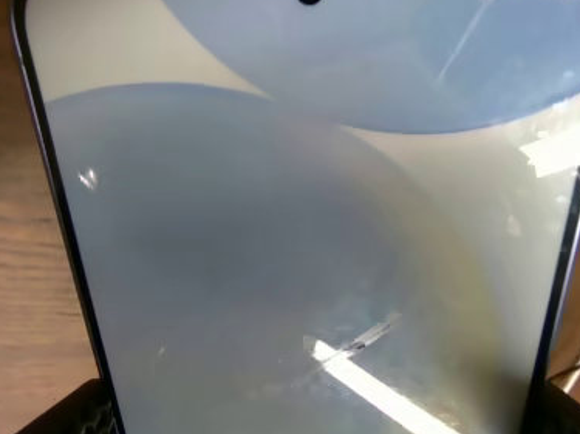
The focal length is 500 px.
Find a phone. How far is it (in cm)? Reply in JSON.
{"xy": [322, 116], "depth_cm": 6.7}
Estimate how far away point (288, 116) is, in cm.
6.7
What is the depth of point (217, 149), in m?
0.069
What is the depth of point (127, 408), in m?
0.090
